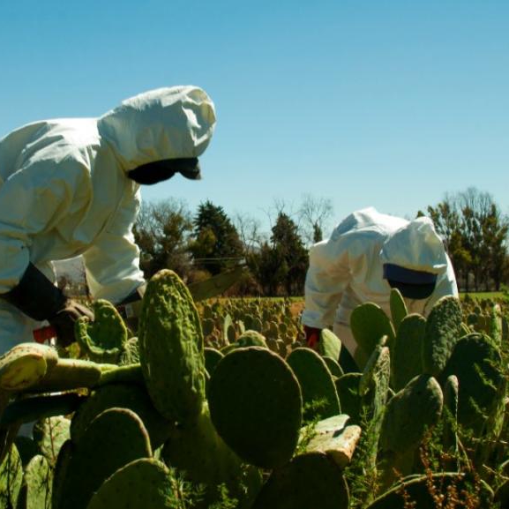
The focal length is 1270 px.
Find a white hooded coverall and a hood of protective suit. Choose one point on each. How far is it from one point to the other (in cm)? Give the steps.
White hooded coverall: pixel (48, 213), depth ≈ 344.9 cm
Hood of protective suit: pixel (159, 126), depth ≈ 356.1 cm
Gap across the image ≈ 38.8 cm
Depth gap = 356.1 - 344.9 = 11.2 cm
Distance = √(gap across the image² + depth gap²) = √(38.8² + 11.2²) = 40.4 cm
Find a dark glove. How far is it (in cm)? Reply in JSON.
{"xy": [36, 295], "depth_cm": 348.1}
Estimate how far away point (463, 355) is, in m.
2.61
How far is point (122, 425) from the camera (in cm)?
209.7
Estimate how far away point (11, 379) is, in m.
2.01
